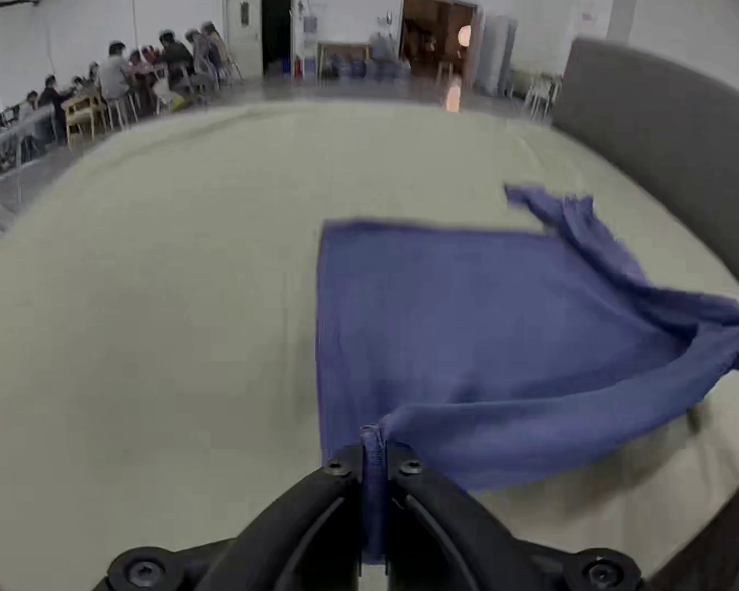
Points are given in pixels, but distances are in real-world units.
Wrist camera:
From point <178, 105> to point <489, 206> it is 4740 millimetres.
Relative to the camera, point <196, 513> sits at a depth of 165 millimetres.
The distance from the camera to point <142, 253> comes out to 362 millimetres.
Seen from the camera, point <162, 196> lies at a depth of 480 millimetres.
Between point <489, 206> and point <222, 499>, the one that comes first in depth is point <222, 499>.
The distance between the lens and point <178, 105> is 3323 millimetres.
Point <162, 196> lies at a distance from point <142, 253> of about 183 millimetres.
Relative to the camera, point <205, 83> sits at a depth of 3338 millimetres.
